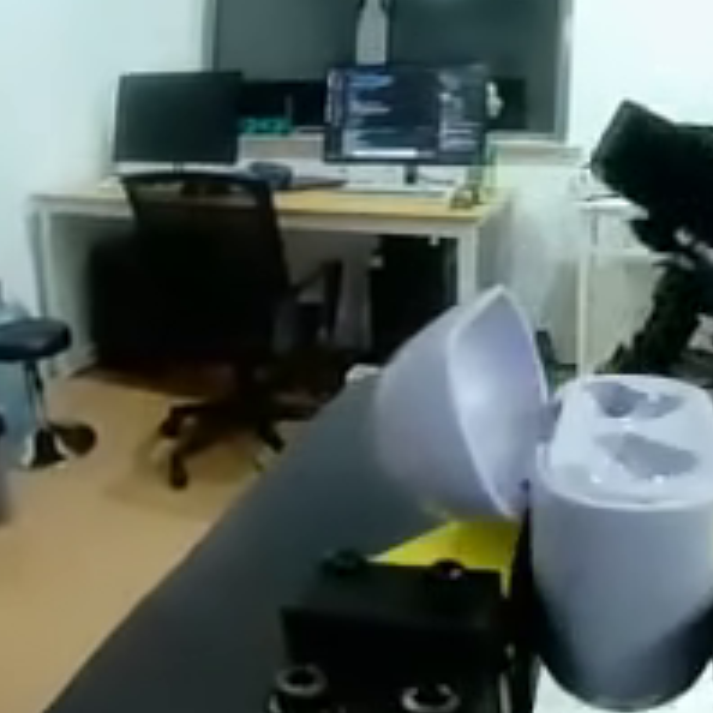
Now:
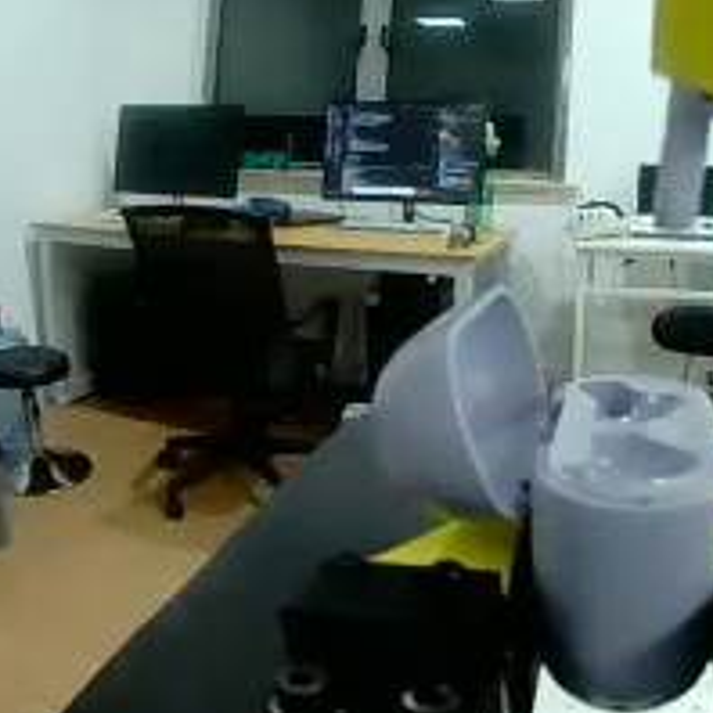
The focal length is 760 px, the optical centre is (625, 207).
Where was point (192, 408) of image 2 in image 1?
[196, 376]
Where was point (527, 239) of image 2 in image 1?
[530, 199]
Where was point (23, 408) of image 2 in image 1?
[26, 381]
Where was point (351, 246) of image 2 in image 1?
[353, 209]
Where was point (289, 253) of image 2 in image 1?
[291, 218]
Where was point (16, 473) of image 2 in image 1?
[20, 447]
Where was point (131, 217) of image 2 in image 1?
[131, 186]
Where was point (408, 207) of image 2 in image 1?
[410, 168]
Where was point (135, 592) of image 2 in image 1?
[138, 563]
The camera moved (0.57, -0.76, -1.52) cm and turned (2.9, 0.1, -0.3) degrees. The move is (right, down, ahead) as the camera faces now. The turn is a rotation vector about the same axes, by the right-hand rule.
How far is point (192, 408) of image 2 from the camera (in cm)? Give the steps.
In image 1: (196, 376)
Lens distortion: too large to triangulate
Depth by eye ≈ 251.3 cm
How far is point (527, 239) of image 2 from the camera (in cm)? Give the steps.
In image 1: (530, 199)
Lens distortion: small
Corrected for the turn = (530, 199) rotated by (-2.9, -0.1, 0.3) degrees = (529, 237)
Shift in x = 529 − 527 = 2 px, too small to triangulate
Depth by eye ≈ 283.4 cm
